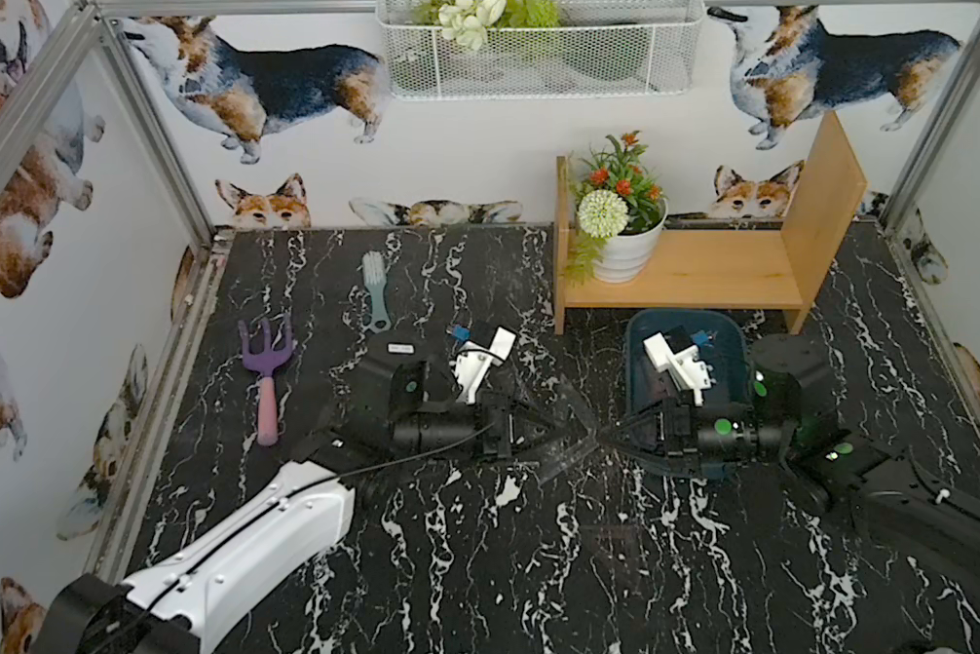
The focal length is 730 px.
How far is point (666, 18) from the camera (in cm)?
96.1
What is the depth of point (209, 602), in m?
0.459
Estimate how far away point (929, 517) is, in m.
0.547
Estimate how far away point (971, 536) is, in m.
0.519
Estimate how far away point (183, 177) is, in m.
1.162
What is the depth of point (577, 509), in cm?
92.0
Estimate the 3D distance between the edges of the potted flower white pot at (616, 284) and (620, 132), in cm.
21.3
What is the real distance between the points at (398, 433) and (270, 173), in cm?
67.1
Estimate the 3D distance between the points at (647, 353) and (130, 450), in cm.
75.5
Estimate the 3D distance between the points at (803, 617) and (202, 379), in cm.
85.2
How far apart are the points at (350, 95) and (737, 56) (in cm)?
57.0
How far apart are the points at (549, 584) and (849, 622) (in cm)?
34.5
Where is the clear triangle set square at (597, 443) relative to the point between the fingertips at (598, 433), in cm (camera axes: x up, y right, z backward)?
-6.0, 2.3, -23.1
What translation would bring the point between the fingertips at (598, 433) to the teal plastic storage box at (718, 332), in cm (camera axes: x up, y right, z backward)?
8.7, 19.6, -26.8
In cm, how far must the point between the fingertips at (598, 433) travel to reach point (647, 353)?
9.9
